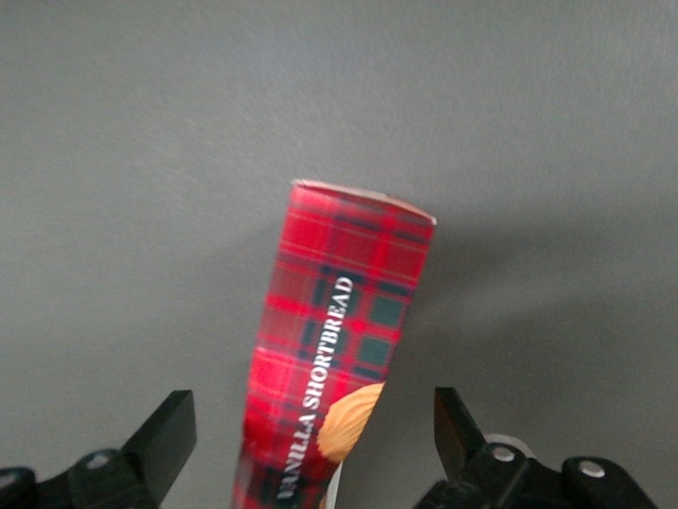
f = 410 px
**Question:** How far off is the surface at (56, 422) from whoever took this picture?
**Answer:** ~24 centimeters

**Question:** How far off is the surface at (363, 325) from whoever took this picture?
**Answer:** ~11 centimeters

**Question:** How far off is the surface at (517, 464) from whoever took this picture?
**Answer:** ~10 centimeters

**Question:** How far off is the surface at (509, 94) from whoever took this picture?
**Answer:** ~19 centimeters

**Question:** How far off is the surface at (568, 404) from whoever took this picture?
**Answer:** ~21 centimeters

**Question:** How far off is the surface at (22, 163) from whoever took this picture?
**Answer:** ~21 centimeters

